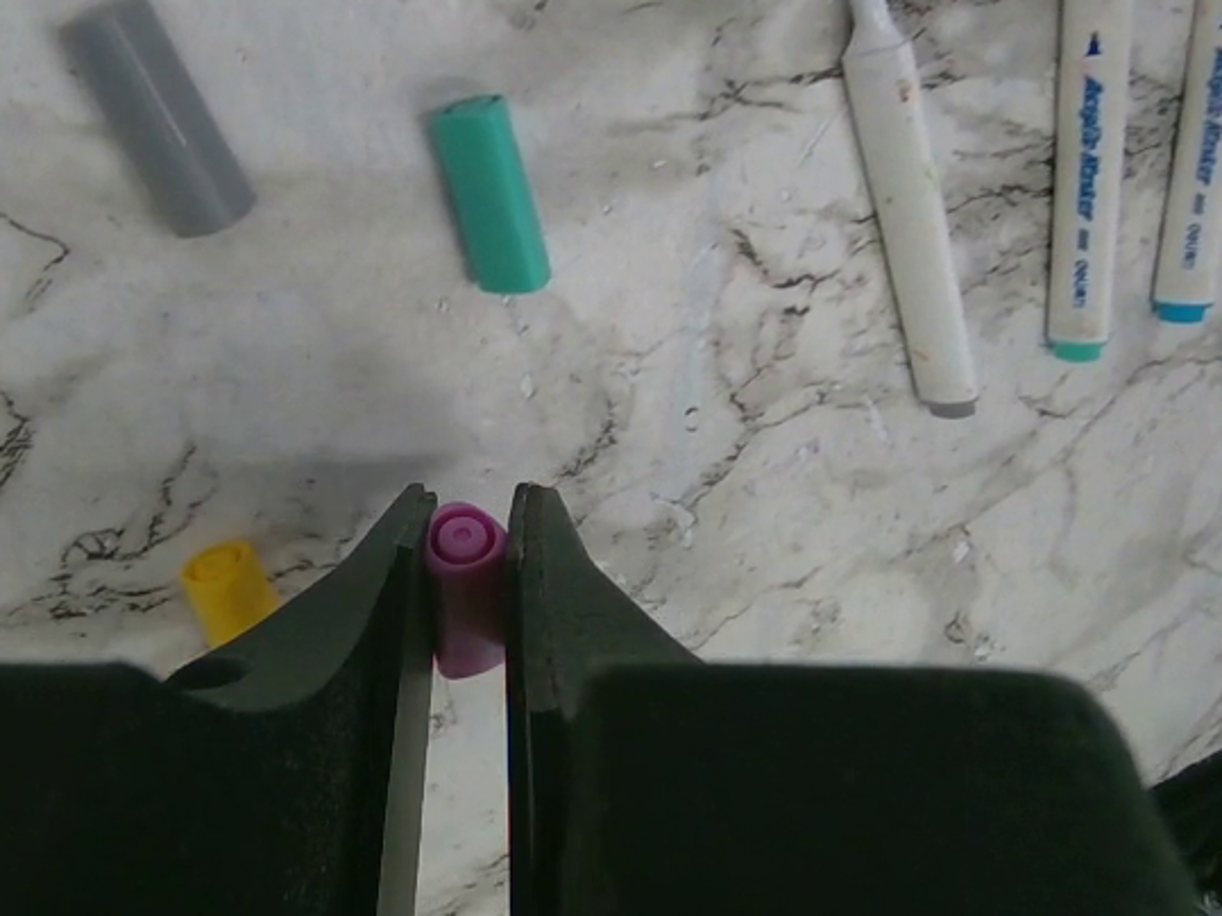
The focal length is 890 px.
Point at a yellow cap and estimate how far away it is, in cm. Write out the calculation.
Pixel: (223, 590)
Edges: (190, 608), (265, 571)
Span in the image = √((265 − 190)² + (608 − 571)²) = 84 px
True span ≈ 1.3 cm
Distance = focal length × true span / span in the image = 890 × 1.3 / 84 = 13.8 cm
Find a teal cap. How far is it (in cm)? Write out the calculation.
Pixel: (486, 189)
Edges: (461, 100), (516, 294)
Span in the image = √((516 − 461)² + (294 − 100)²) = 202 px
True span ≈ 3.2 cm
Distance = focal length × true span / span in the image = 890 × 3.2 / 202 = 14.1 cm
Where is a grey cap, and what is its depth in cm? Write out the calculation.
Pixel: (155, 112)
Edges: (116, 141), (199, 95)
Span in the image = √((199 − 116)² + (141 − 95)²) = 95 px
True span ≈ 1.3 cm
Distance = focal length × true span / span in the image = 890 × 1.3 / 95 = 12.2 cm
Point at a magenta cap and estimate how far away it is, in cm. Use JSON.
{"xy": [463, 549], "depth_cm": 12.4}
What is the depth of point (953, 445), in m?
0.229
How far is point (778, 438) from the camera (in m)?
0.199
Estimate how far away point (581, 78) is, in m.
0.149
